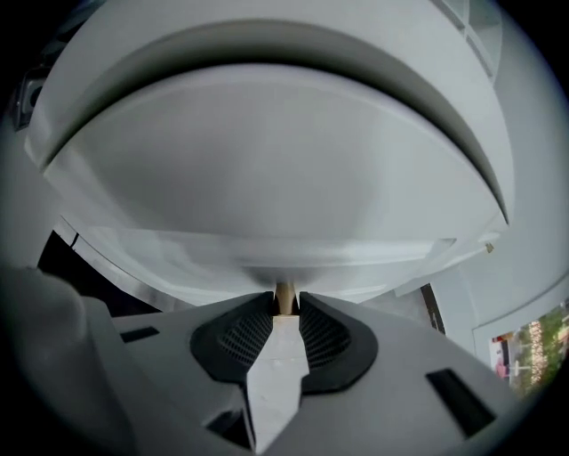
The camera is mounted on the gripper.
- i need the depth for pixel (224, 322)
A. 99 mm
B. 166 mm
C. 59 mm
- C
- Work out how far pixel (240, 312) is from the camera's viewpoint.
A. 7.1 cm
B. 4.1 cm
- A
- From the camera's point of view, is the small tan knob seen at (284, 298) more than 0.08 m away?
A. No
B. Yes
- B
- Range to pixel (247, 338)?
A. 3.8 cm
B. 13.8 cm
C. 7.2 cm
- C
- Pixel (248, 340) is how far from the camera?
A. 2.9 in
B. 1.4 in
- A
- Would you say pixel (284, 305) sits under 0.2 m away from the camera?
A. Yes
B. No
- A
